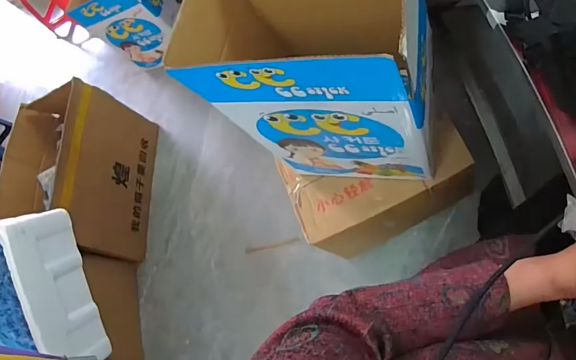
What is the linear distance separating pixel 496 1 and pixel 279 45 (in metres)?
0.387

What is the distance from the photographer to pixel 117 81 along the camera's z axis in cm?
170.4

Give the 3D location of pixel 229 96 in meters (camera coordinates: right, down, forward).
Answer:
(-0.077, -0.109, 0.532)

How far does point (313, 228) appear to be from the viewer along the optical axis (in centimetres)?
87.8

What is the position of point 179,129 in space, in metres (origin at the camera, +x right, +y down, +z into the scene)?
(-0.405, -0.186, 1.496)

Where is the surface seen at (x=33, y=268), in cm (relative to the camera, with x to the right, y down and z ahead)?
(-58.4, 21.4, 80.5)

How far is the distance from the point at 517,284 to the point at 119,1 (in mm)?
1411

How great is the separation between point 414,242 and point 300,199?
366mm

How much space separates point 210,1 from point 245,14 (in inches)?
3.65

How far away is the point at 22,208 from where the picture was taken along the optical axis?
1.243m

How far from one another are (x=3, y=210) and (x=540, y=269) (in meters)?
1.446

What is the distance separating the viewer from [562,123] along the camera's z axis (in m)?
0.403

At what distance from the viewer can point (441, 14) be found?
3.032 feet

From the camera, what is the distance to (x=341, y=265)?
1122mm

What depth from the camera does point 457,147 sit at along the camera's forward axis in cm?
80.0

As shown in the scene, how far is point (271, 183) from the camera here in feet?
4.151

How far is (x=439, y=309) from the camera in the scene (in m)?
0.337
